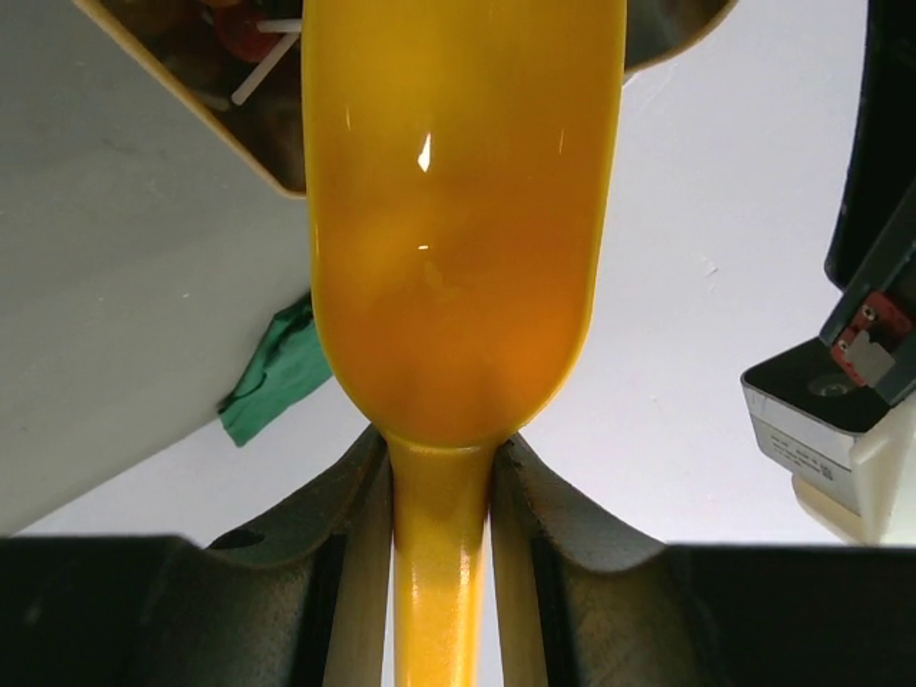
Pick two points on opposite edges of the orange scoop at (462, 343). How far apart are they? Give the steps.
True span ≈ 5.2 cm
Opposite edges: (322, 343), (580, 343)
Span in pixels = 580 − 322 = 258 px
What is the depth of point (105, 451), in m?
0.44
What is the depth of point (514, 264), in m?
0.10
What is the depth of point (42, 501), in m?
0.45
